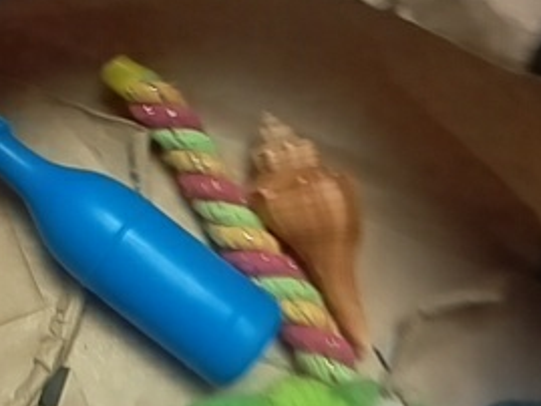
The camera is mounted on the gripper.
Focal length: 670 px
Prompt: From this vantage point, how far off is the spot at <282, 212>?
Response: 0.241 m

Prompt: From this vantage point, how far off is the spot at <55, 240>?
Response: 0.221 m

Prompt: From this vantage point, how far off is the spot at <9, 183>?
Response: 0.227 m

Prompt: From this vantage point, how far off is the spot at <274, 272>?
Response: 0.235 m

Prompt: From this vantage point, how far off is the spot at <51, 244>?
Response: 0.223 m

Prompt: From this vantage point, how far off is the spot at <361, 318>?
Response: 0.237 m

